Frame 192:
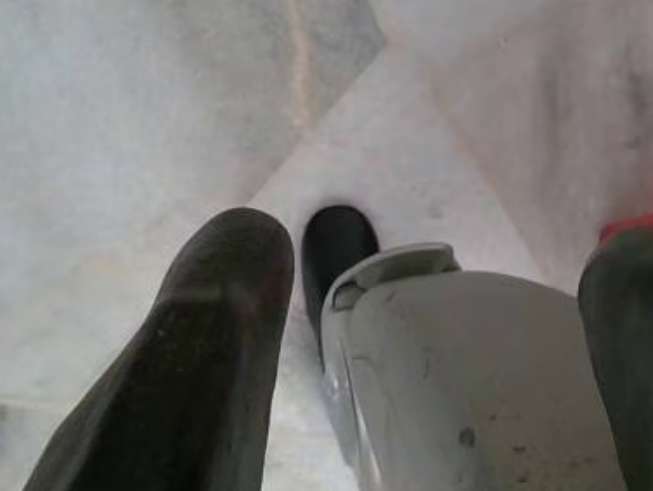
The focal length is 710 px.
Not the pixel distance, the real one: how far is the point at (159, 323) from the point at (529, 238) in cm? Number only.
58.8

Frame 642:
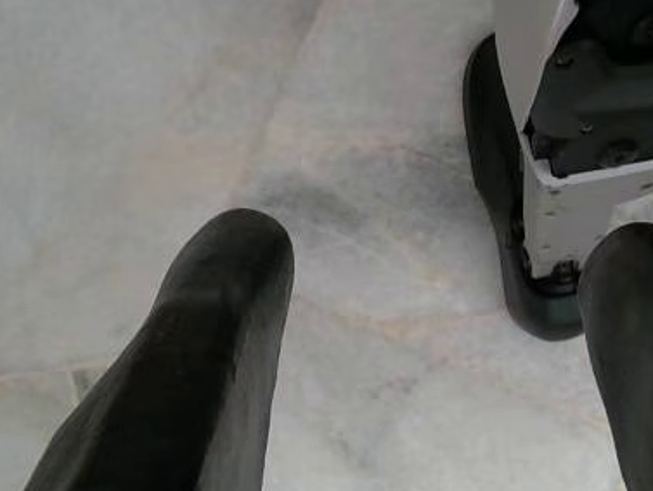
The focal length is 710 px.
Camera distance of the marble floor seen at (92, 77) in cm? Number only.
47.8

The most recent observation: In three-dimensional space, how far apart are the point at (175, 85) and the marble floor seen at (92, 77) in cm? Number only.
5.6

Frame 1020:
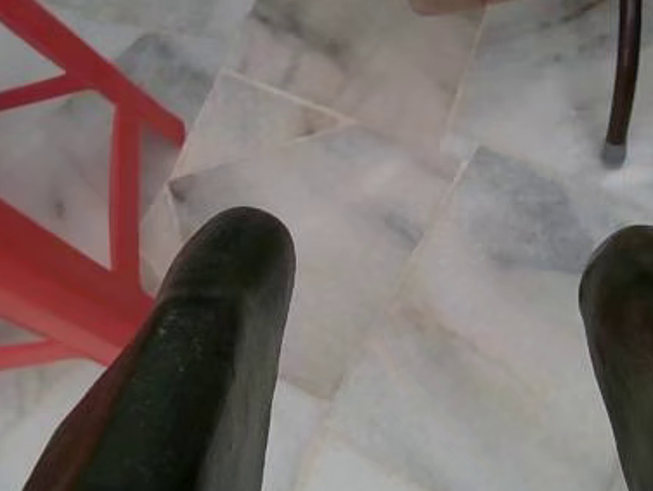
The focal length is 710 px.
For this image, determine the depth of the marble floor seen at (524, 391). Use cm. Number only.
67.5

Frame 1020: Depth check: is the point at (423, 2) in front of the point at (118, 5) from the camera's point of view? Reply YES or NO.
YES

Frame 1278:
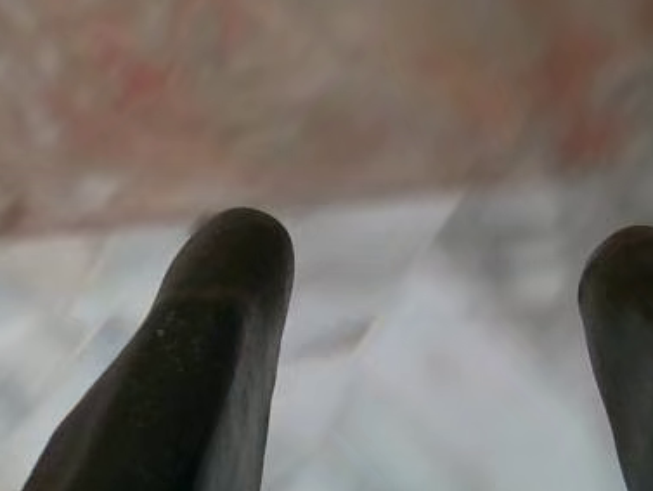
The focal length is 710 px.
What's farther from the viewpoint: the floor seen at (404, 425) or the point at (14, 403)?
point at (14, 403)

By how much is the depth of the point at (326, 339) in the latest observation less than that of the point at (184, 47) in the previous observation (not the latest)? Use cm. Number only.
22.8

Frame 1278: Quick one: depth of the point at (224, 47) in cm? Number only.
32.7

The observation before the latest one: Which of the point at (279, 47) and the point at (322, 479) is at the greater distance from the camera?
point at (279, 47)

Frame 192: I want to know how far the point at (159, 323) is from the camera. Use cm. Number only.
7.1

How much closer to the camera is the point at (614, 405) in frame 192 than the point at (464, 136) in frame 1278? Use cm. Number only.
32.2

